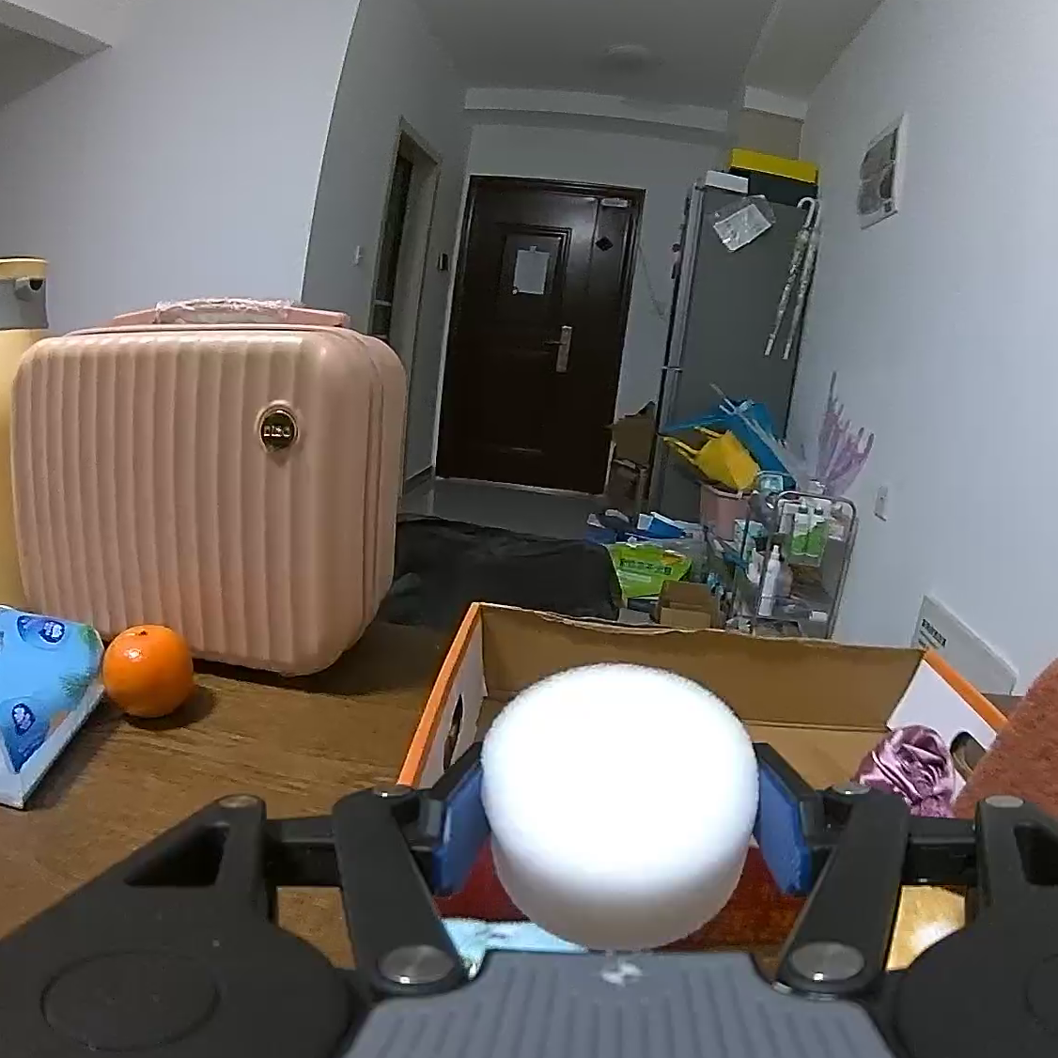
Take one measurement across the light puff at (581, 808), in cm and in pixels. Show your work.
Actual span ≈ 5.0 cm
Edge pixels: (485, 811), (758, 804)
Span in pixels = √((758 − 485)² + (811 − 804)²) = 273 px
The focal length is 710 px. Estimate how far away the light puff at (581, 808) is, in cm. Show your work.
Depth = focal length × actual span ÷ span in pixels = 710 × 5.0 ÷ 273 = 13.0 cm
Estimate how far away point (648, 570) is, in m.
2.660
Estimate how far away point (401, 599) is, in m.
1.280
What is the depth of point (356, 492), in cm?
43.6
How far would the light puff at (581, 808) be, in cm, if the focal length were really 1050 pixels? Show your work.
Depth = focal length × actual span ÷ span in pixels = 1050 × 5.0 ÷ 273 = 19.2 cm
